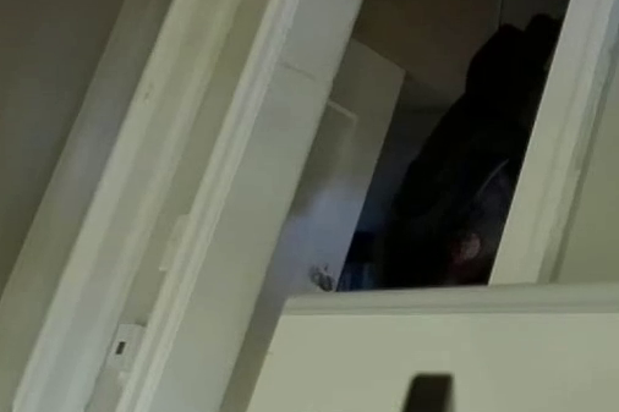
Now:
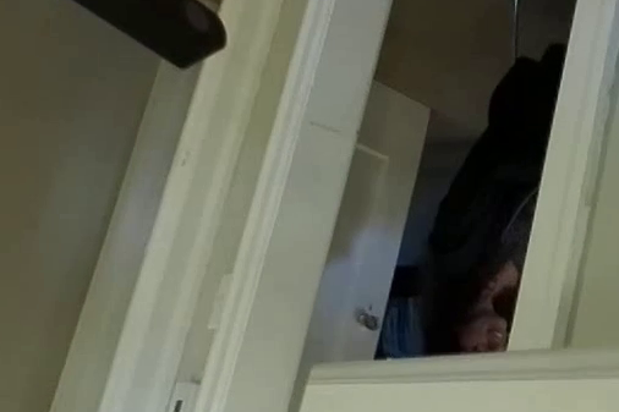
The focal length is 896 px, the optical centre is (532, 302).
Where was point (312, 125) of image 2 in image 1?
[286, 68]
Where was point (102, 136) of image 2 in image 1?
[60, 64]
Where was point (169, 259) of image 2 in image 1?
[122, 195]
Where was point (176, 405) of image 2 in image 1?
[119, 346]
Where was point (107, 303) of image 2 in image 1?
[51, 238]
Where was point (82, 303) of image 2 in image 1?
[25, 236]
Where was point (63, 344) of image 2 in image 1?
[1, 276]
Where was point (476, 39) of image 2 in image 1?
[460, 3]
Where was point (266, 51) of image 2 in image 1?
out of view
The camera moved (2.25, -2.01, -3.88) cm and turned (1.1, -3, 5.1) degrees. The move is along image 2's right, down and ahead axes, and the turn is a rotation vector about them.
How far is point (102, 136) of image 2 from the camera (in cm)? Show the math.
Match in image 1: (60, 64)
Lens distortion: small
With the camera's turn undone = (60, 64) rotated by (-1.1, 3, -5.1) degrees = (102, 128)
Disparity in y = 128 - 136 = -8 px, too small to triangulate
Depth by eye ≈ 294.9 cm
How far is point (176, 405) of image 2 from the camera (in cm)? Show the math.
Match in image 1: (119, 346)
Lens distortion: small
With the camera's turn undone = (119, 346) rotated by (-1.1, 3, -5.1) degrees = (180, 396)
Disparity in y = 396 - 405 = -9 px, too small to triangulate
Depth by eye ≈ 173.8 cm
